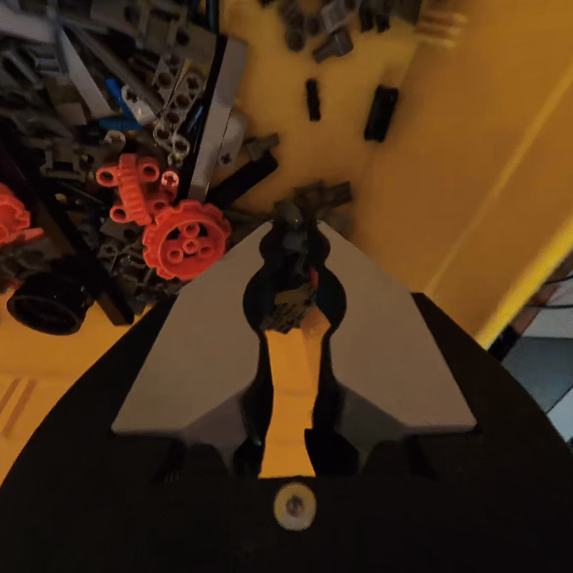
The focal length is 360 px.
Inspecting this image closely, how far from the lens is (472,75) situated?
109mm

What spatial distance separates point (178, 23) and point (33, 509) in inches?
5.27

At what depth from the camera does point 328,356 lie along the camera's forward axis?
0.258ft

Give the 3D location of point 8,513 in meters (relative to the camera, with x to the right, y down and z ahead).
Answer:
(-0.041, 0.033, 0.058)

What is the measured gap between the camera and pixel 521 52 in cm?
9.2

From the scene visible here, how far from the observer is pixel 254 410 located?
0.075 m

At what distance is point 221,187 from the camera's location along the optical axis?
0.165 meters

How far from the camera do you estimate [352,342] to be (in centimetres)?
8.2

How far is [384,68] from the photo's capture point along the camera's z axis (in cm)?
14.1

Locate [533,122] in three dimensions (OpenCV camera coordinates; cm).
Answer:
(6.5, -4.4, 8.8)

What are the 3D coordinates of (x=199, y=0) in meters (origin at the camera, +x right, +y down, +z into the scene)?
(-0.030, -0.101, 0.119)

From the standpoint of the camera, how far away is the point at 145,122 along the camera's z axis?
14.1 cm

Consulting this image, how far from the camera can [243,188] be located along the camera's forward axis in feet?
0.537
